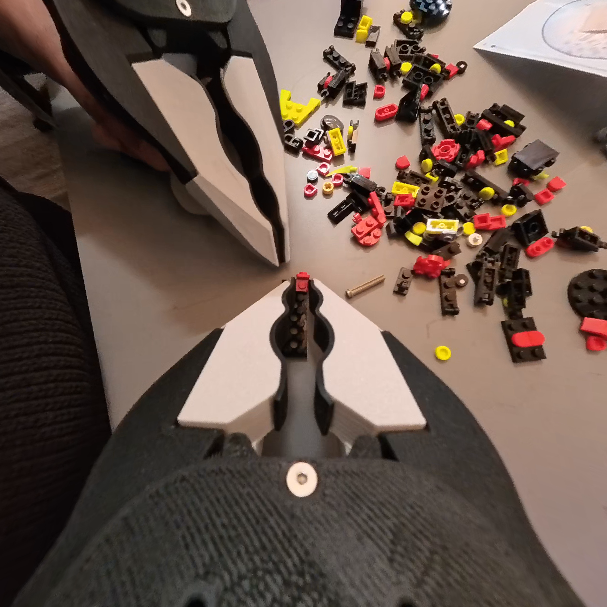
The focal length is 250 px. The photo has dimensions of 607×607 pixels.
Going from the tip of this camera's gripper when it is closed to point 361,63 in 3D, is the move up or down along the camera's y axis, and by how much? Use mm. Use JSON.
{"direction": "up", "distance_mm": 168}

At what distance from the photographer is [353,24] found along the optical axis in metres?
0.20

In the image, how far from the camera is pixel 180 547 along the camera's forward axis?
41 millimetres

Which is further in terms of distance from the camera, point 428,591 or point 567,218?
point 567,218

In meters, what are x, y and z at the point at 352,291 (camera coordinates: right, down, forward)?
(0.030, -0.007, 0.154)

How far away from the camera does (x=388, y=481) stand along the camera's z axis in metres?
0.05

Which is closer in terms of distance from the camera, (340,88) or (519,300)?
(519,300)

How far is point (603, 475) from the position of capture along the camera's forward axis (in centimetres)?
13.0

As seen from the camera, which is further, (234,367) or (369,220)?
(369,220)

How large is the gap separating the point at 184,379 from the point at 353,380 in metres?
0.05

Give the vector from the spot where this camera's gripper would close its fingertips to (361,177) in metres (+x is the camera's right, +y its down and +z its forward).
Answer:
(0.038, -0.068, 0.014)

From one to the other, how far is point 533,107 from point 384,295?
0.17m

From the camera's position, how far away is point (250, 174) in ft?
0.46

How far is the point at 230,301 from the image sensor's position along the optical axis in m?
0.16

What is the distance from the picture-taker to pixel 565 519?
0.417 feet

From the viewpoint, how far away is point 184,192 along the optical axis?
0.15 meters

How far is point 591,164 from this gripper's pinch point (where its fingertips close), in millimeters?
202

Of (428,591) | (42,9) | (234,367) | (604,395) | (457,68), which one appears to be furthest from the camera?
(457,68)

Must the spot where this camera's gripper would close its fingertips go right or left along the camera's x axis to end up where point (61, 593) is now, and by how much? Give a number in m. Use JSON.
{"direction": "left", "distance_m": 0.036}

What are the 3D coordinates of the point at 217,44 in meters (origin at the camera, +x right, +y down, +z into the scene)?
(-0.039, -0.117, 0.115)

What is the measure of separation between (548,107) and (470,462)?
0.25 meters

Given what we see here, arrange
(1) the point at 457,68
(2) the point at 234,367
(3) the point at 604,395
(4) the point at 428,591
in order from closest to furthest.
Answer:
(4) the point at 428,591 → (2) the point at 234,367 → (3) the point at 604,395 → (1) the point at 457,68

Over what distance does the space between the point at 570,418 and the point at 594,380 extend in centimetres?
2.6

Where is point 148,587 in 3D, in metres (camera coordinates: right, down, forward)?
(-0.023, 0.042, 0.038)

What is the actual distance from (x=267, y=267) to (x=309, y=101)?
0.13 meters

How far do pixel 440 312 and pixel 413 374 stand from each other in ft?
0.30

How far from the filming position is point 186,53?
0.393ft
